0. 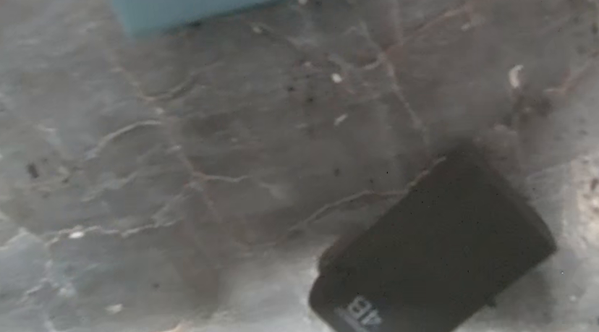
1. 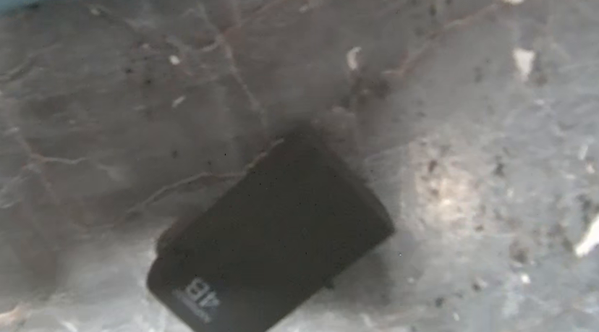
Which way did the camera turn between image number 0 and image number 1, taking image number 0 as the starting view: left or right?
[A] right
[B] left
A
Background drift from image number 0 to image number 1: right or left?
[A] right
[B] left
B
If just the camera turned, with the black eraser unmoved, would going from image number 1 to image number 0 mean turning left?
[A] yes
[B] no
A
